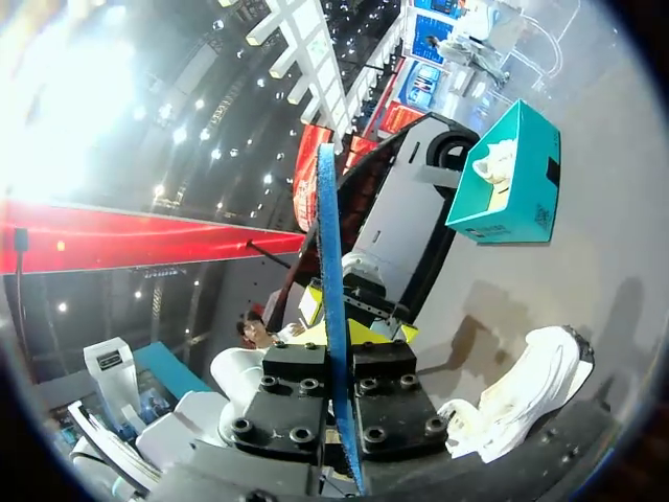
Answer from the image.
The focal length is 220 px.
Q1. Compute the depth of the point at (165, 331) in camera coordinates. [m] A rough figure will do.
A1. 5.0 m

Q2. What distance separates the point at (416, 209) from the point at (337, 51) (m)? A rough figure will do.
A2. 6.9 m

Q3. From this vantage point, how far off is the point at (337, 51) (m)? A rough figure will do.
A3. 5.6 m

Q4. Tell me the distance from the viewpoint to the point at (433, 309). [m] A rough figure will do.
A4. 0.8 m

Q5. How far away does the point at (260, 246) sit from the point where this was shot (m)? A rough figure will do.
A5. 7.0 m

